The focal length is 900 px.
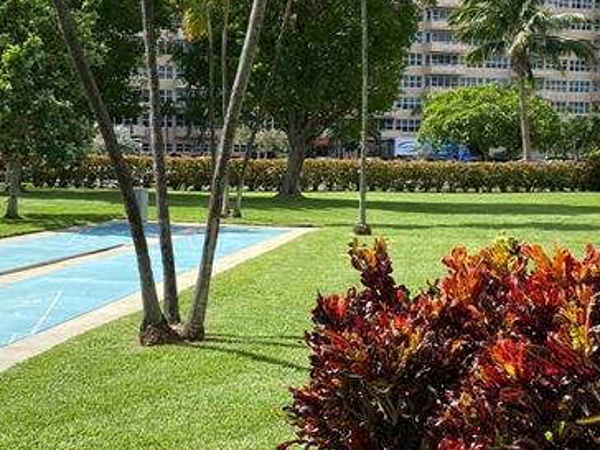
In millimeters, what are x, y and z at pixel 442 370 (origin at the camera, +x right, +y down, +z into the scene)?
(579, 585, 3744)

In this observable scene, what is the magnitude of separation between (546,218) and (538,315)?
26231mm

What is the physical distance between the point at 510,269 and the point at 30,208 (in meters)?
27.7

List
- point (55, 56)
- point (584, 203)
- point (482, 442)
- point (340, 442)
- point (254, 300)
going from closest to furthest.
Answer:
point (482, 442) < point (340, 442) < point (254, 300) < point (55, 56) < point (584, 203)

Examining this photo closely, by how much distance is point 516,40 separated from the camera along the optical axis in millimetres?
49580

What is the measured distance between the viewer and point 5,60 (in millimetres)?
24642

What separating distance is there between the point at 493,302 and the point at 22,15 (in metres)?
24.7

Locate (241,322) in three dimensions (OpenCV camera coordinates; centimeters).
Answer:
(-69, 113, 1069)

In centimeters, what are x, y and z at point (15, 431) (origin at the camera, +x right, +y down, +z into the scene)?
(-197, 141, 631)

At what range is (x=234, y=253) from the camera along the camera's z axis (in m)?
18.8

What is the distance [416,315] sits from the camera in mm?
3915

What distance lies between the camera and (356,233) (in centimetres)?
2291

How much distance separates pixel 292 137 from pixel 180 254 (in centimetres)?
2003

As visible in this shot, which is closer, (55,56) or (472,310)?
(472,310)

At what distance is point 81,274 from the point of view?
51.0ft

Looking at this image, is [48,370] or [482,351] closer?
[482,351]

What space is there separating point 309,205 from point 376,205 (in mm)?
2757

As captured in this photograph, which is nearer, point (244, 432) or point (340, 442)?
point (340, 442)

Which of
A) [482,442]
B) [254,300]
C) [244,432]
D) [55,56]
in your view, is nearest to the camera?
[482,442]

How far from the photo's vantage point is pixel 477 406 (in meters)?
3.21

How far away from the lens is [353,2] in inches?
1335

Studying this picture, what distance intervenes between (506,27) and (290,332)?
44947mm

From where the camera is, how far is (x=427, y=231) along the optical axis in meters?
23.4
